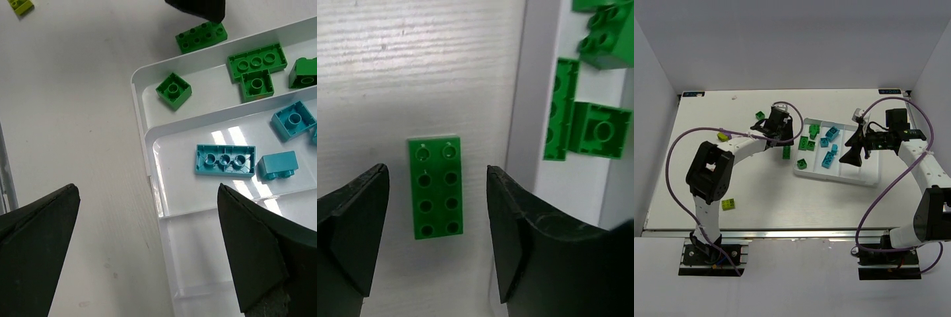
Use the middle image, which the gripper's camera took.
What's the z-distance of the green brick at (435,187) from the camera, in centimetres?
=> ~18.3 cm
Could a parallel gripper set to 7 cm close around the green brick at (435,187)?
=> yes
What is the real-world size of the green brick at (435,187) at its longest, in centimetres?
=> ~6.3 cm
